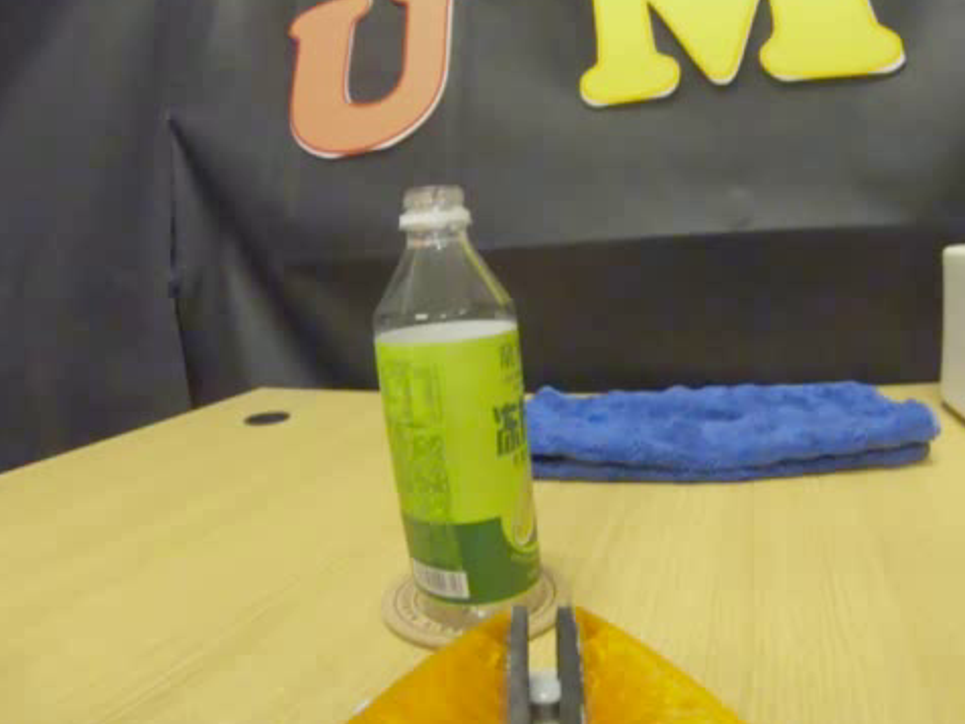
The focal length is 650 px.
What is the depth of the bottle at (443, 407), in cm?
25.5
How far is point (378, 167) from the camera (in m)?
0.761
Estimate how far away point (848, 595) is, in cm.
24.8
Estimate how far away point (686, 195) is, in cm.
61.7
